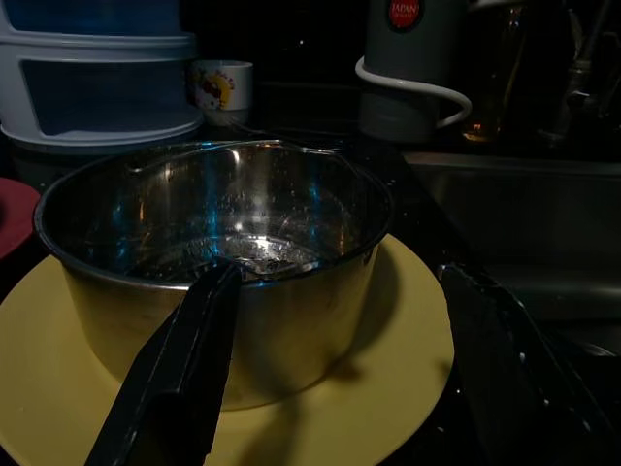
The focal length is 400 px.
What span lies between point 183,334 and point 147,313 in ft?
0.23

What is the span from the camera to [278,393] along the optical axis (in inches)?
6.39

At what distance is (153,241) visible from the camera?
0.774 ft

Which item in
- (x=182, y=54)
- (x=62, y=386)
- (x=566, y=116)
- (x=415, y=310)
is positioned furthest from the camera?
(x=566, y=116)

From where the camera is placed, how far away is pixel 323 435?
0.15m

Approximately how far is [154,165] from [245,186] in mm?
56

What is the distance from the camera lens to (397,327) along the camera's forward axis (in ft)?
0.66

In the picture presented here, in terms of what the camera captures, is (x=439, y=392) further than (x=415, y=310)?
No

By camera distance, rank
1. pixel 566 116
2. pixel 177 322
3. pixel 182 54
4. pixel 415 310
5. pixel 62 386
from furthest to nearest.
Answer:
1. pixel 566 116
2. pixel 182 54
3. pixel 415 310
4. pixel 62 386
5. pixel 177 322

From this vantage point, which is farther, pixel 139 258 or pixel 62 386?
pixel 139 258

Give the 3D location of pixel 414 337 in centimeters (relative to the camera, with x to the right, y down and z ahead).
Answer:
(4.8, 5.5, 19.4)

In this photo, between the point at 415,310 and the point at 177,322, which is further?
the point at 415,310

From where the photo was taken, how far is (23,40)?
0.37 meters

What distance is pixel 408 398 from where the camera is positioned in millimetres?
160

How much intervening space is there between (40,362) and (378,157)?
39.6cm

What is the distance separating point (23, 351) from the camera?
6.49 inches

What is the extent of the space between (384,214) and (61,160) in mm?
388

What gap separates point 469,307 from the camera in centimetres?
9.2

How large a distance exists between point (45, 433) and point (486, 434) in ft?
0.47

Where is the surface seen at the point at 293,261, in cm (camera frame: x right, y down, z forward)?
(-1.5, 2.3, 25.4)

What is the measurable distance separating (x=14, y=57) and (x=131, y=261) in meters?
0.30

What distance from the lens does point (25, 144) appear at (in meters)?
0.42

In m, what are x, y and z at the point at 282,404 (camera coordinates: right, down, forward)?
(-0.014, 0.074, 0.163)
